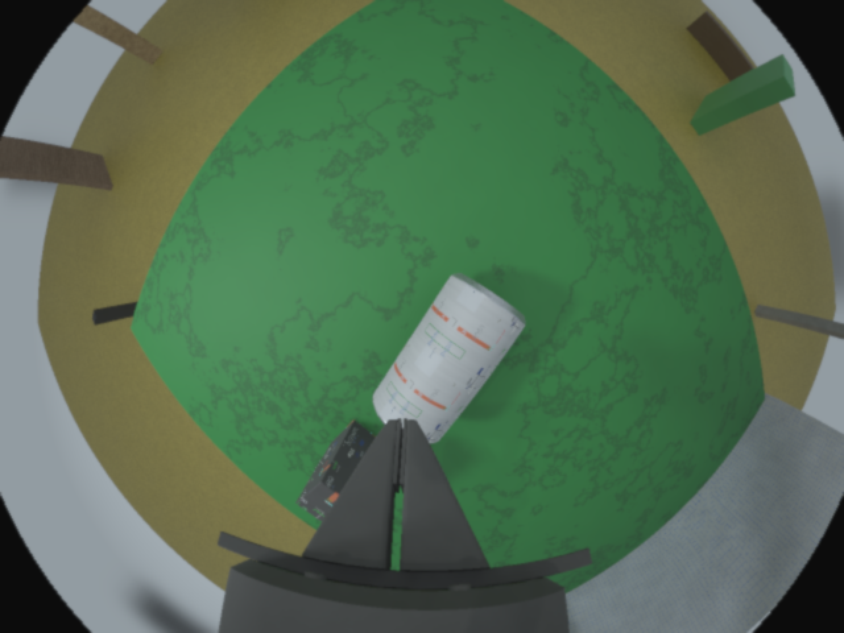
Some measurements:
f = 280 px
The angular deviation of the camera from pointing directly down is 10 degrees.
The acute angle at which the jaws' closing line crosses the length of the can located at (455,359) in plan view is 57 degrees.
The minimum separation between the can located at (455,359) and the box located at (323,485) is 0.05 m.
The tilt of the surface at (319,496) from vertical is 89 degrees.
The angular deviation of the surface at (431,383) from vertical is 79 degrees.
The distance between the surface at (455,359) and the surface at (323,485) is 0.13 m.
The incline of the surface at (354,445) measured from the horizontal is 90 degrees.
